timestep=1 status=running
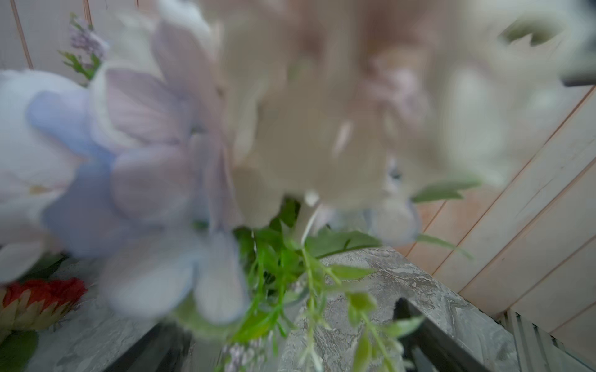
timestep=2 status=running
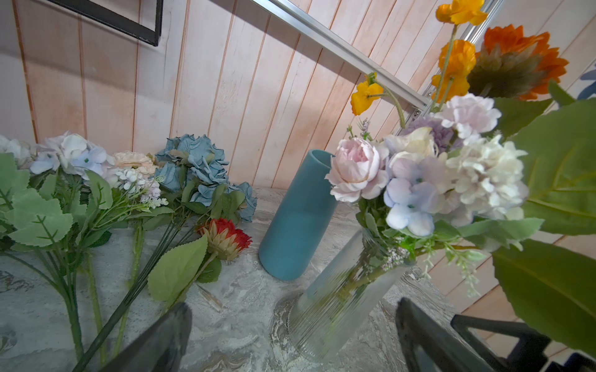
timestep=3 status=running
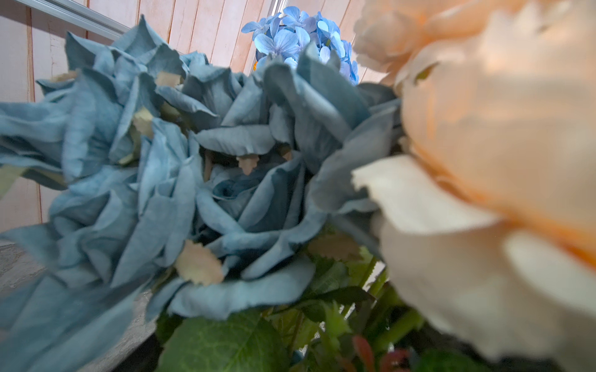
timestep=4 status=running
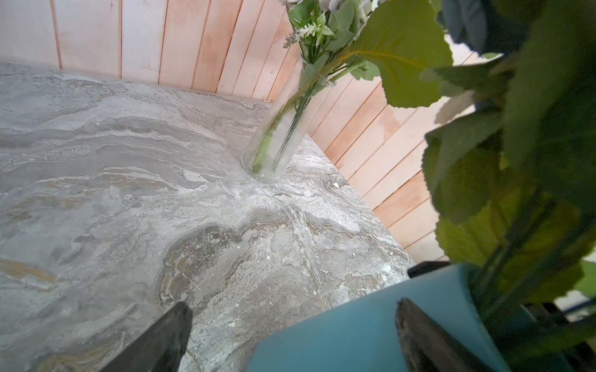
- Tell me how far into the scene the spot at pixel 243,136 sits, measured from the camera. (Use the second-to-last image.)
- 8.3 cm
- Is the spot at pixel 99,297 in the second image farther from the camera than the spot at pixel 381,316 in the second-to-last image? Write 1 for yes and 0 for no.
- 1
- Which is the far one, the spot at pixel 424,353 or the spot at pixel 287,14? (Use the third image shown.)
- The spot at pixel 287,14
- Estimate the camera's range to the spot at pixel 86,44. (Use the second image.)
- 33.9 cm
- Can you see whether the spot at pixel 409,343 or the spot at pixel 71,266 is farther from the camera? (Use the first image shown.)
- The spot at pixel 71,266
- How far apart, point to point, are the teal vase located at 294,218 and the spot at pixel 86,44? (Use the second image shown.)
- 42.9 cm
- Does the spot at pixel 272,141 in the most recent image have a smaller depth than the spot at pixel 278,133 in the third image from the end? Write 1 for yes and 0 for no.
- 1
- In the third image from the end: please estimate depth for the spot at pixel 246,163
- 58.0 cm
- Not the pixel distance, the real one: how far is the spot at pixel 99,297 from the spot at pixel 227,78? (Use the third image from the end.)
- 41.3 cm
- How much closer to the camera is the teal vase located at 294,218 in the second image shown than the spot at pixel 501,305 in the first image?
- 15.7 cm
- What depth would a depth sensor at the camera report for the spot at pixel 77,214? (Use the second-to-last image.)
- 7.0 cm
